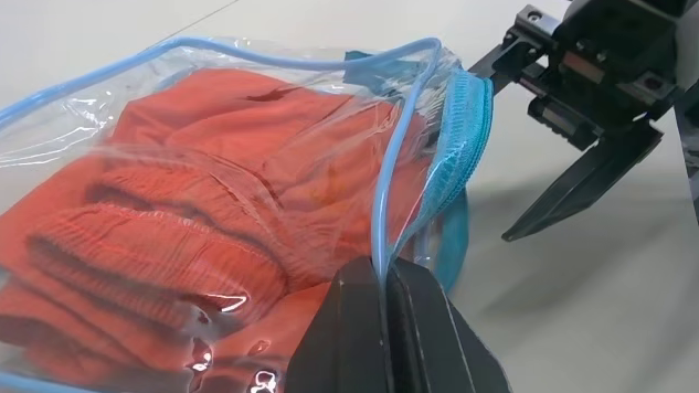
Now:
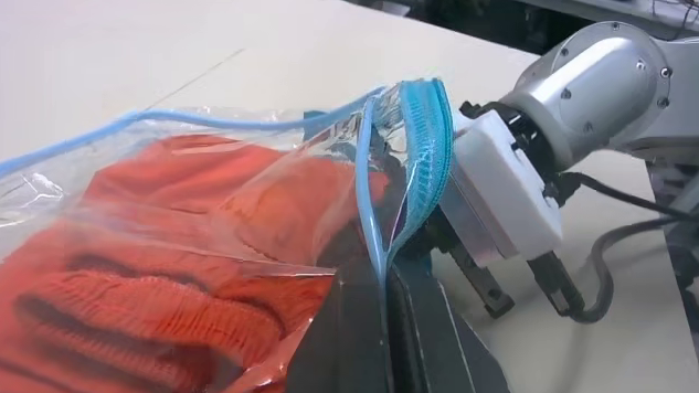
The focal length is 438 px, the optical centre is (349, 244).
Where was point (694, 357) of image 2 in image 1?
out of view
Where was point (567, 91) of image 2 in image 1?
moved
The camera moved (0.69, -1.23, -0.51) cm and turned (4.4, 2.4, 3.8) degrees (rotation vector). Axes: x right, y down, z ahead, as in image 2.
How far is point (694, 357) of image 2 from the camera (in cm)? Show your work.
Match in image 1: out of view, so can't triangulate
Depth ≈ 25.0 cm
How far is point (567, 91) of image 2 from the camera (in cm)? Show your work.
Match in image 1: it moved, so can't triangulate
Depth ≈ 20.6 cm
